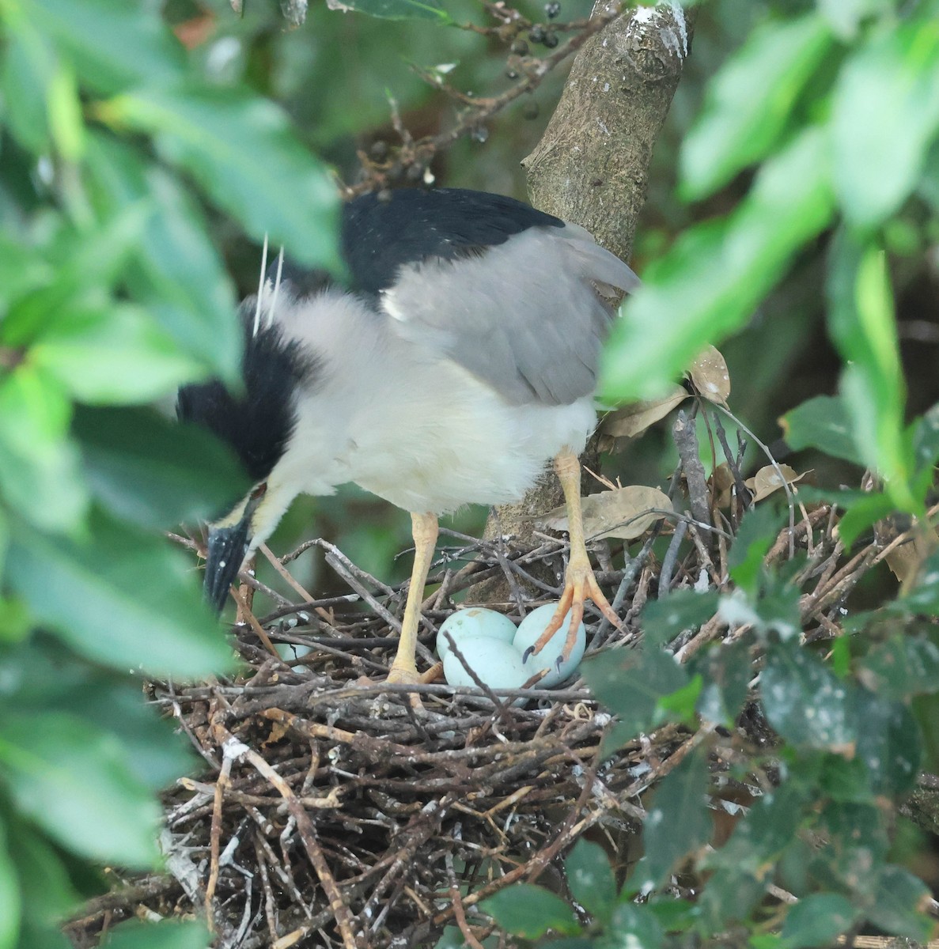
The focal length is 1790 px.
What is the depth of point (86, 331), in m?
0.56
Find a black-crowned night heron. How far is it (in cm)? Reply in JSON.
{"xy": [422, 379], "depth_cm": 105.8}
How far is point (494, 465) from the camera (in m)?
1.09
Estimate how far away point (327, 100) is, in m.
1.25
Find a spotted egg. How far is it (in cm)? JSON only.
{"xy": [486, 664], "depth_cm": 103.3}
